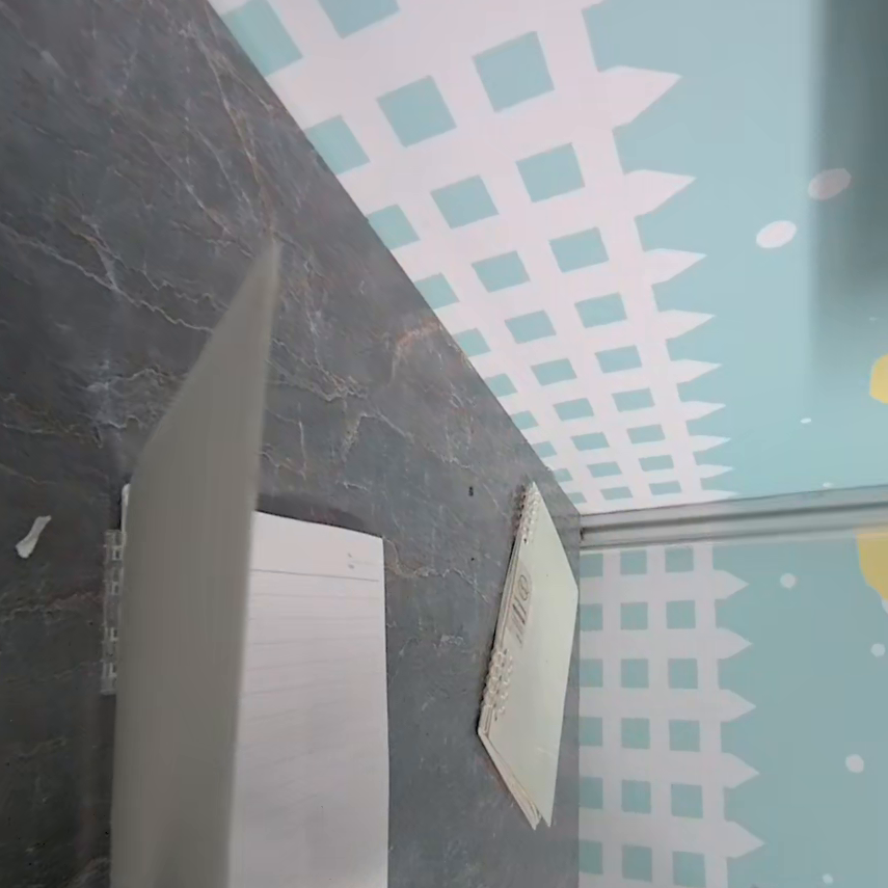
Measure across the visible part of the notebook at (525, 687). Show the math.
Physical size ≈ 22.5 cm
Opposite edges: (512, 796), (547, 510)
Size in the image = √((547 - 512)² + (796 - 510)²) = 288 px
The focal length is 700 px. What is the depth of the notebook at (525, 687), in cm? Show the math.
Depth = focal length · physical size / size in the image = 700 · 22.5 / 288 = 54.7 cm
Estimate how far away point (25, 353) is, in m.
0.187
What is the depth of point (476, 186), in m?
0.383
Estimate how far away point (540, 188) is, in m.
0.382
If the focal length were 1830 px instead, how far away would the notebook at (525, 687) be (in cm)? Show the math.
Depth = focal length · physical size / size in the image = 1830 · 22.5 / 288 = 143.0 cm
